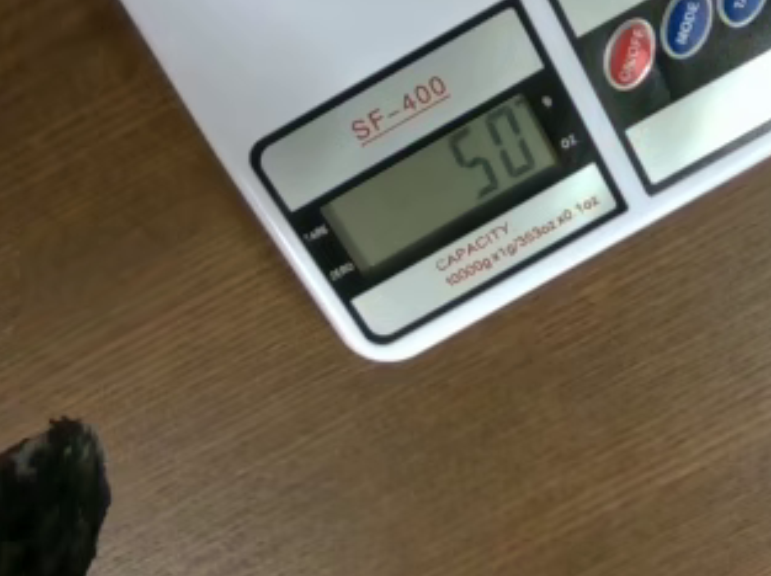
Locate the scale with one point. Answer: x=690, y=75
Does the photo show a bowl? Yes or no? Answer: no
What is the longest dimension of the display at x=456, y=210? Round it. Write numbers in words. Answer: five centimetres
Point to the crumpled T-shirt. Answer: crumpled T-shirt not found
